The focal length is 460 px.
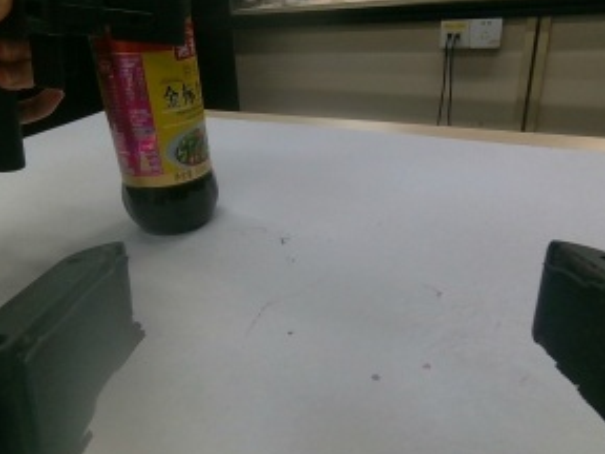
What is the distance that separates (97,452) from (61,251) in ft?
0.58

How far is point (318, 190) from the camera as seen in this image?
0.36 metres

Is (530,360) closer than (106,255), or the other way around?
(106,255)

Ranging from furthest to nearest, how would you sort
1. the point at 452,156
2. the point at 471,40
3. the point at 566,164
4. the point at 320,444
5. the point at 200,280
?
the point at 471,40
the point at 452,156
the point at 566,164
the point at 200,280
the point at 320,444

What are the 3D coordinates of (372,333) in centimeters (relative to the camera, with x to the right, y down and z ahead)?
(3.2, 4.9, 21.0)

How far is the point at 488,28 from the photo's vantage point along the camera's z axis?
1.34m

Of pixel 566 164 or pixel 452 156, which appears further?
pixel 452 156

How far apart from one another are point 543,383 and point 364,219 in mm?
155

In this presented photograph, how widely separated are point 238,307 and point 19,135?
178 mm

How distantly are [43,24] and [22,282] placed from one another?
0.15 meters

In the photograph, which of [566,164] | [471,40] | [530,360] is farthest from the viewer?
[471,40]

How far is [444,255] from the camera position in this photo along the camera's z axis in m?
0.26

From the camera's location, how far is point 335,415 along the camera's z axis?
6.76 inches

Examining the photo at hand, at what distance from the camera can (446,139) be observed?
1.419 ft

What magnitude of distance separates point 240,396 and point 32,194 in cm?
32.1

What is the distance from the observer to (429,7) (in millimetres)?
1321

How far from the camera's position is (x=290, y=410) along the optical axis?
0.574 ft

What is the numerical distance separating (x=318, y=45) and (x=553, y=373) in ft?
5.16

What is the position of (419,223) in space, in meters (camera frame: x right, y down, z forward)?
(0.075, -0.002, 0.296)

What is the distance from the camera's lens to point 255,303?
0.773ft

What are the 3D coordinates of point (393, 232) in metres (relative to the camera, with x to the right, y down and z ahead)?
(0.057, 0.003, 0.290)

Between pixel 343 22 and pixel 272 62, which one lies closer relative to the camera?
pixel 343 22

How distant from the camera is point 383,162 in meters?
0.40
